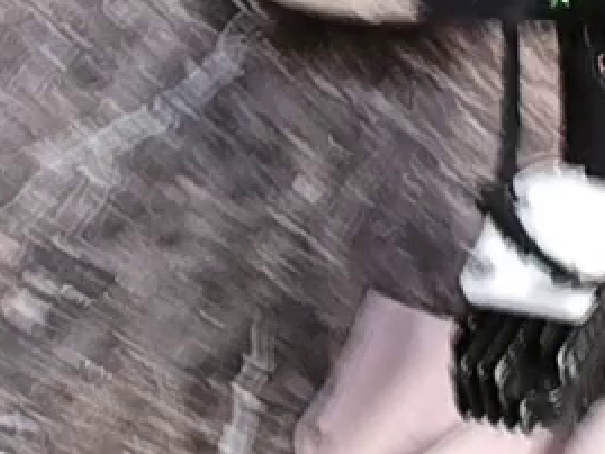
The camera is separated from the underwear at x=419, y=452 by 28.9 cm.
From where the picture was taken, the spot at pixel x=336, y=52 is about 41.0 cm away.
The segment joining the spot at pixel x=232, y=342 and the underwear at x=419, y=452 has a length of 8.6 cm.
In the comparison between the spot at pixel x=543, y=201 and the spot at pixel x=315, y=448, the closer to the camera is the spot at pixel x=543, y=201.
As far as I can tell, the spot at pixel x=232, y=342 is 30.8 cm from the camera.
When the spot at pixel x=466, y=385 and the spot at pixel x=295, y=340 are compared by camera distance, the farther is the spot at pixel x=295, y=340.
The camera's distance to the spot at pixel x=385, y=302 comes out to 32.6 cm.
